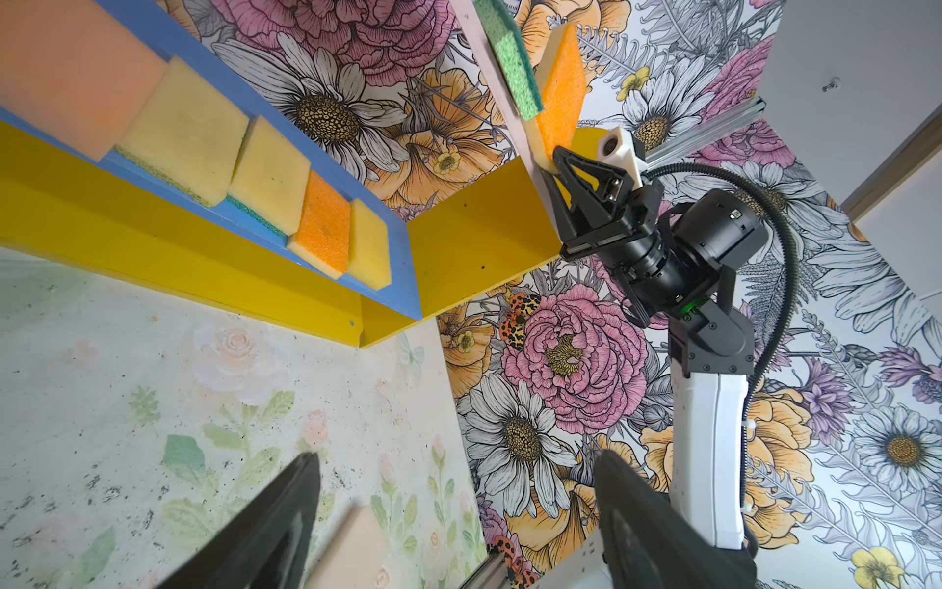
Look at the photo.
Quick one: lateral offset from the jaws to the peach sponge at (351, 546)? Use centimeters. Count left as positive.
13.5
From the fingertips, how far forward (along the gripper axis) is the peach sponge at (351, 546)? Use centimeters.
18.0
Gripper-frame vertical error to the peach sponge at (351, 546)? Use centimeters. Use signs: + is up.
-38.5
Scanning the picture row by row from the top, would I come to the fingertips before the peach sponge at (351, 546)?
yes
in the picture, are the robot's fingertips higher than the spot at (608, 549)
yes
